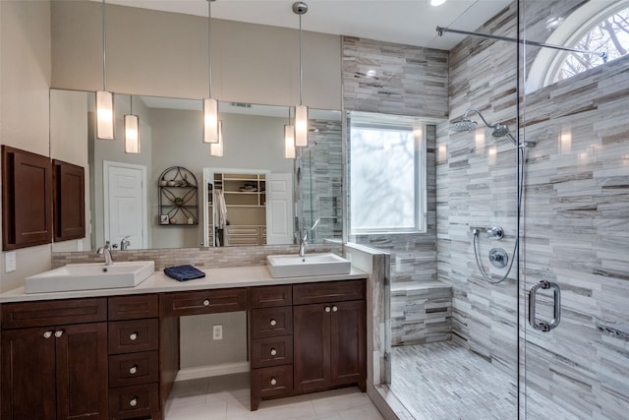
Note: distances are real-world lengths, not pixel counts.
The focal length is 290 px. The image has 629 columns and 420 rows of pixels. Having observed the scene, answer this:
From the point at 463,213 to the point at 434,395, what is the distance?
1441mm

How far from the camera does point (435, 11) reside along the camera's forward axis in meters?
2.46

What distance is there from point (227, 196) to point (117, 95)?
113 cm

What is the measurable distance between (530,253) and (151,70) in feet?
10.6

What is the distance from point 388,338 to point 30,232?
101 inches

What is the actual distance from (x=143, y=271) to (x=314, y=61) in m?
2.24

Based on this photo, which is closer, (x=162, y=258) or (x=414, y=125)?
(x=162, y=258)

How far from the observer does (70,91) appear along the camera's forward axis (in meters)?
2.25

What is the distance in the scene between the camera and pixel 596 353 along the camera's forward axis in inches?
68.9

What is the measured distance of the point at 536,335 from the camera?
2051 mm

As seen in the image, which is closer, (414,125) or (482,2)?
(482,2)

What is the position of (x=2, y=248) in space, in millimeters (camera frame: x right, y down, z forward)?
(-1878, 231, 1768)

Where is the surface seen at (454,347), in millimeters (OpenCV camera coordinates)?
(1247, 1225, 2615)

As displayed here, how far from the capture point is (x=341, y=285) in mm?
2178

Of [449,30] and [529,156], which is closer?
[529,156]

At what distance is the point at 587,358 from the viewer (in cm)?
179

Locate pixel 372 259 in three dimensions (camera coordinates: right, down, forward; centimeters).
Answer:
(43, 36, 216)

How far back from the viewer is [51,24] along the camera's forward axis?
220cm

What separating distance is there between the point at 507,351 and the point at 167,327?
2531 millimetres

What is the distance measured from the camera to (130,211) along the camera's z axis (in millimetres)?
2344

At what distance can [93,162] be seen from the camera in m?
2.28
